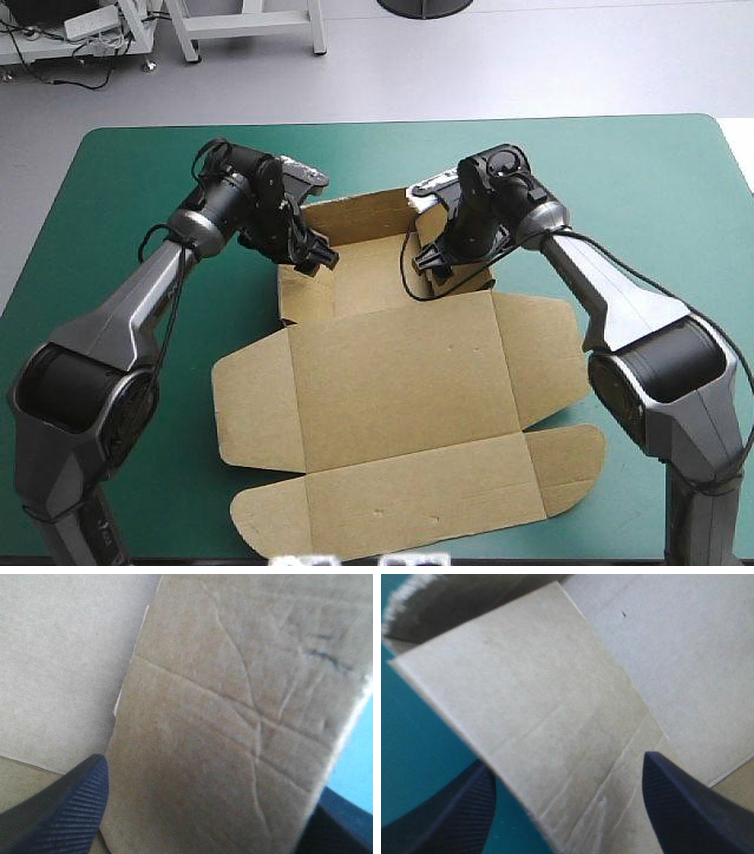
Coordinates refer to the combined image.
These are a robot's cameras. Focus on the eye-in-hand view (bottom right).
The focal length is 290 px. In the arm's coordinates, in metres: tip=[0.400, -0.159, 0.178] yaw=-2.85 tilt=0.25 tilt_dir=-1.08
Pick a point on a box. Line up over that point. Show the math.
Box: at (545, 708)
Spot straight below the gripper: (569, 772)
Error right in the picture ~ -0.011 m
Error up in the picture ~ 0.026 m
Picture right, in the arm's axes = (cos(yaw), sin(yaw)) = (cos(-2.85), sin(-2.85)) = (-0.958, -0.287)
Picture up, in the arm's axes = (-sin(yaw), cos(yaw)) = (0.287, -0.958)
Move = error right * picture right + error up * picture up = -0.011 * (-0.958, -0.287) + 0.026 * (0.287, -0.958) = (0.018, -0.022) m
Target = tip + move = (0.400, -0.159) + (0.018, -0.022) = (0.418, -0.181) m
Distance to move = sqrt(0.018**2 + (-0.022)**2) = 0.028 m
Lined up before moving (within 0.02 m)? 0.028 >= 0.02, so no
